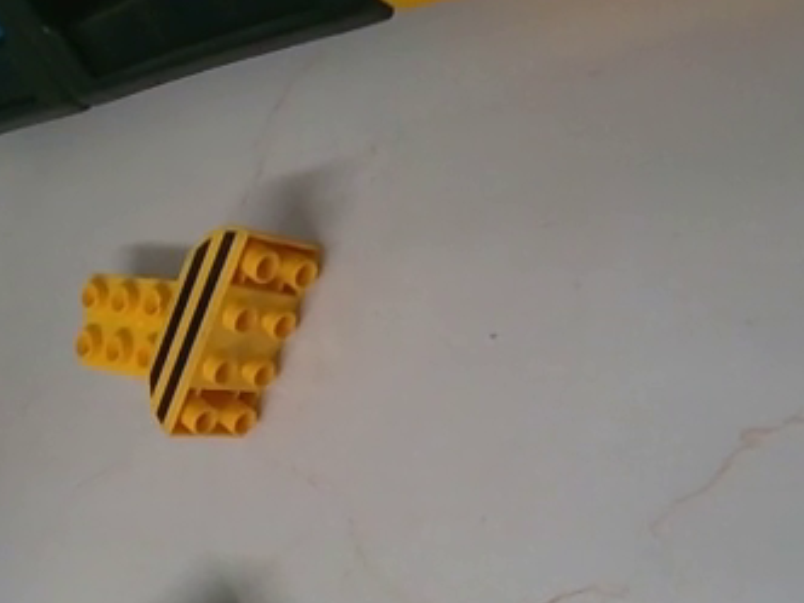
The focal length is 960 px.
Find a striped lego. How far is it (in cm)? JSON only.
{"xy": [216, 340], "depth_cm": 26.6}
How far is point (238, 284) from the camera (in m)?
0.261
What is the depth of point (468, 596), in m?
0.242
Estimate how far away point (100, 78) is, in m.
0.296
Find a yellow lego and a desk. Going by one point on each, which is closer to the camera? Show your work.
Yellow lego: at (119, 318), depth ≈ 30.7 cm
Desk: at (674, 328), depth ≈ 20.9 cm
Depths: 20.9 < 30.7
Answer: desk
